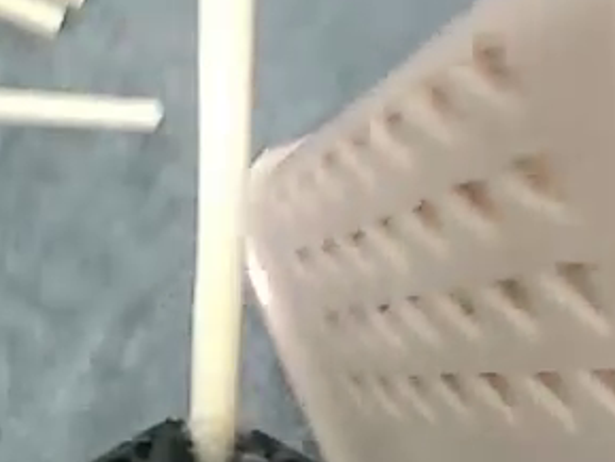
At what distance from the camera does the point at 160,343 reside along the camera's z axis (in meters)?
0.243

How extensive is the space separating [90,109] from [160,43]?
27 mm

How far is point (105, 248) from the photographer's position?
242 millimetres

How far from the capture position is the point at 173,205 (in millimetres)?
251

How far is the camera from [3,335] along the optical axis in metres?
0.230

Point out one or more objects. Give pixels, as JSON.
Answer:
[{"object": "single chopstick", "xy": [220, 111]}, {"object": "beige slotted basket", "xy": [522, 284]}]

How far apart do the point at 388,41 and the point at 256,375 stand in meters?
0.104

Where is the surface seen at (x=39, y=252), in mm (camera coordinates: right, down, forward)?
(-66, 5, 236)

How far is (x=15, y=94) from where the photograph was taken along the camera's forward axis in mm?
241

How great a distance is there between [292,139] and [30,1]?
76 mm

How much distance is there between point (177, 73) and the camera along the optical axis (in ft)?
0.844

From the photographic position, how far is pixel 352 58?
0.909 ft

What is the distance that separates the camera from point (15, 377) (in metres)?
0.229

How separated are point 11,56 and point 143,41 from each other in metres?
0.034

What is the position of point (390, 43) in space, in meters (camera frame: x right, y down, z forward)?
(0.024, -0.053, 0.282)
